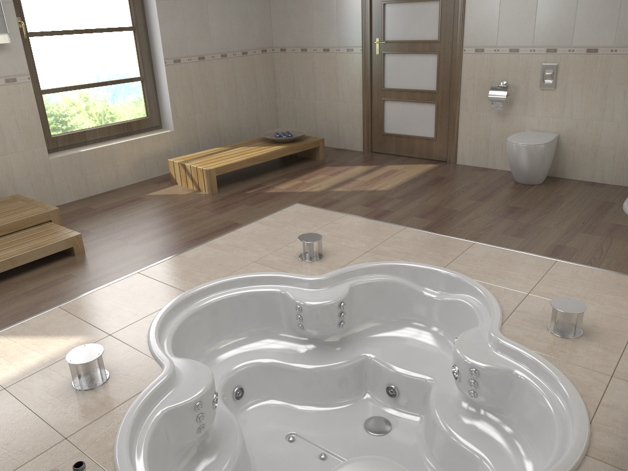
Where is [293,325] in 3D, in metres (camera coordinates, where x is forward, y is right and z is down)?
(3.12, -0.12, 0.51)

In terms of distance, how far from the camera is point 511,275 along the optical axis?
10.0 ft

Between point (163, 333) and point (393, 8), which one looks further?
point (393, 8)

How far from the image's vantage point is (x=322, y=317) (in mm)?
2987

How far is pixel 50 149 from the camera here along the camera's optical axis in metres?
4.62

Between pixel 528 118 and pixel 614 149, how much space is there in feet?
2.38

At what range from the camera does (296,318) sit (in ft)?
9.97

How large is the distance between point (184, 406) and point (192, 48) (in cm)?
406

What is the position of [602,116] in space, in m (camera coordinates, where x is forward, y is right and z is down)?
(4.34, 2.29, -0.94)

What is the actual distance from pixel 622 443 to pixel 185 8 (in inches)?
194

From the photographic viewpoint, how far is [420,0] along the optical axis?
196 inches

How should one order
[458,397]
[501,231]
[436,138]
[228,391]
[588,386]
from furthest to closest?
[436,138]
[501,231]
[228,391]
[458,397]
[588,386]

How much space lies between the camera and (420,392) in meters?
2.90

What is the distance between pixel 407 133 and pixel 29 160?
3431 millimetres

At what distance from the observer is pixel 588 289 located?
9.39ft

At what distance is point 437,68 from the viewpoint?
16.7 feet

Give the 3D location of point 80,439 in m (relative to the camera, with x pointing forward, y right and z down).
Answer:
(2.00, -0.85, 0.74)

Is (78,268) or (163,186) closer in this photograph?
(78,268)

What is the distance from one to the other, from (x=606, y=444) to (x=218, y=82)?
4.88m

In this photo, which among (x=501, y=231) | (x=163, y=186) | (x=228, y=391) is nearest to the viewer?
(x=228, y=391)

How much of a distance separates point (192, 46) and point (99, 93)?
104cm

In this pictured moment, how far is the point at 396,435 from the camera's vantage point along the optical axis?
2832 mm

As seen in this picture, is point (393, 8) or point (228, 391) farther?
point (393, 8)
